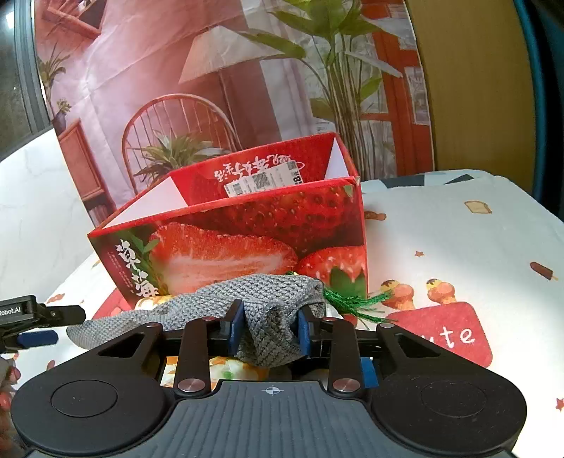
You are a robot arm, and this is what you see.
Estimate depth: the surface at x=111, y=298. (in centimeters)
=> The depth is 38.2 cm.
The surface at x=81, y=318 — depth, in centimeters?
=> I'd estimate 20.6 cm.
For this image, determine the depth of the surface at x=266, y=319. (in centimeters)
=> Somewhere near 12.2 cm.
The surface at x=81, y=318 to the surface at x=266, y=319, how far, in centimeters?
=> approx 20.7 cm
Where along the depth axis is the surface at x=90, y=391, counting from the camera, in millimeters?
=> Approximately 45 mm.
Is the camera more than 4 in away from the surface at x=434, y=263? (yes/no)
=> yes
